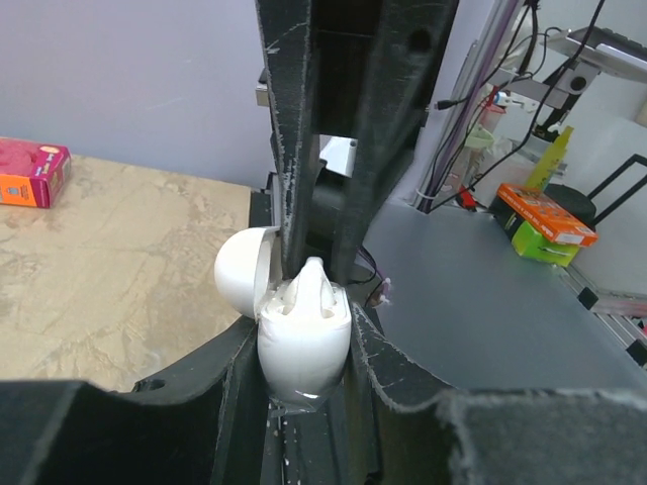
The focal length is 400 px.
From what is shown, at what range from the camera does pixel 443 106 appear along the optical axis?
67.8cm

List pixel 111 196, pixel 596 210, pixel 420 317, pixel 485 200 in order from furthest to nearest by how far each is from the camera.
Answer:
pixel 596 210
pixel 485 200
pixel 111 196
pixel 420 317

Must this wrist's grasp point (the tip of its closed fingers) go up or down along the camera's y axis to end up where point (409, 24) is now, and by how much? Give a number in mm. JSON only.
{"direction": "up", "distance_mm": 91}

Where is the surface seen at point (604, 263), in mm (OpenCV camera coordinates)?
(1437, 92, 2043)

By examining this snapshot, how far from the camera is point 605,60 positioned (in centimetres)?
57.6

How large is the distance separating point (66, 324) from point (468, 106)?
0.652 m

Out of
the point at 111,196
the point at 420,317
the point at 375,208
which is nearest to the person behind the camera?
the point at 375,208

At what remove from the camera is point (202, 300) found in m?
0.436

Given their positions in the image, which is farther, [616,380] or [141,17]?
[141,17]

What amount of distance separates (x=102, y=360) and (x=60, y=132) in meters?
0.462

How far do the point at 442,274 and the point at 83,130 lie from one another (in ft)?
2.018

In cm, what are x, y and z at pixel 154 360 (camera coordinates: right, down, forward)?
(-16.2, 10.5, 36.0)

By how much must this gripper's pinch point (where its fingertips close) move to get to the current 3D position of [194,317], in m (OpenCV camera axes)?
(-0.134, 0.052, 0.266)

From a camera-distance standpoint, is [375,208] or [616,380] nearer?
[375,208]

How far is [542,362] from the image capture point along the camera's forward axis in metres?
0.497

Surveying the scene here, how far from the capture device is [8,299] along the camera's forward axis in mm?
369

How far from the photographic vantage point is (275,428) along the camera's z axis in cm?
33.7

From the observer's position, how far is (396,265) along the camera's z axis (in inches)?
23.21

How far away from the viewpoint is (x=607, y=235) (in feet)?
6.701

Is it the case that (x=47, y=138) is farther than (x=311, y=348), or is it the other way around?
(x=47, y=138)

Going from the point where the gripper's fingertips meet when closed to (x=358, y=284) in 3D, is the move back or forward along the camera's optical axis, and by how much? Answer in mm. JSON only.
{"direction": "forward", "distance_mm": 372}

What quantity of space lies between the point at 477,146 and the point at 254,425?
2.547ft

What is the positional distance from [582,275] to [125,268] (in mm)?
738

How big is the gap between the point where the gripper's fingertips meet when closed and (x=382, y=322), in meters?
0.344

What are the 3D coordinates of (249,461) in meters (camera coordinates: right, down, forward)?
(-0.018, 0.047, 0.085)

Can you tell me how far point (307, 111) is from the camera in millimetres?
132

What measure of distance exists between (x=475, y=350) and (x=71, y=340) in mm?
434
